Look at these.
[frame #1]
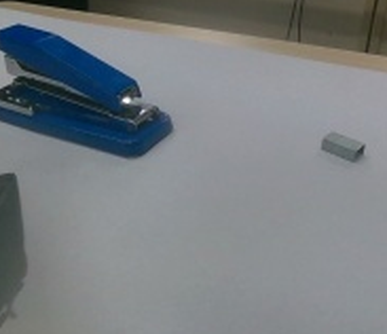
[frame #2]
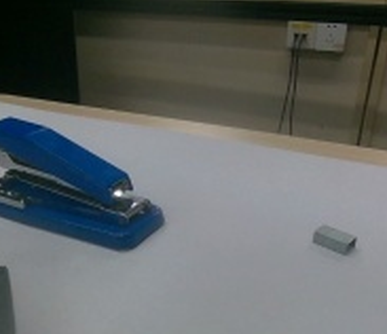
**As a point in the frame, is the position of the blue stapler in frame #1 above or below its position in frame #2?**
above

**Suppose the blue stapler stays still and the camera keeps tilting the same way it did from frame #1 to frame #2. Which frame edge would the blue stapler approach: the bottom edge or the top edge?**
the bottom edge

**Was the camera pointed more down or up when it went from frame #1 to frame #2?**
up

